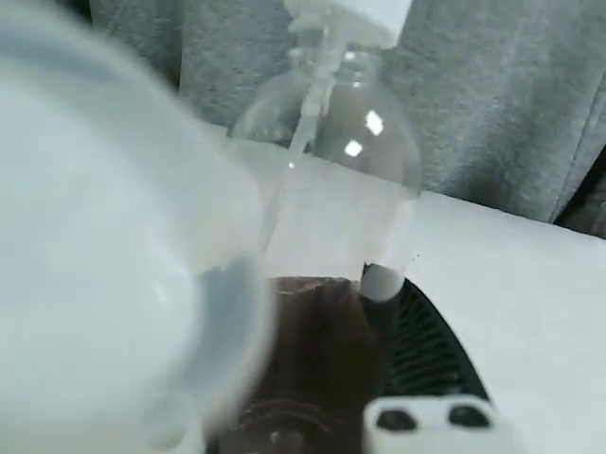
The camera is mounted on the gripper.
farther one between the spot at pixel (541, 319) and the spot at pixel (479, 189):
The spot at pixel (479, 189)
depth of the spot at pixel (496, 217):
0.291 m
camera depth of the spot at pixel (560, 118):
0.229 m
the spot at pixel (467, 105) distance to camera:
0.242 m
the spot at pixel (443, 122) camera range:
0.252 m
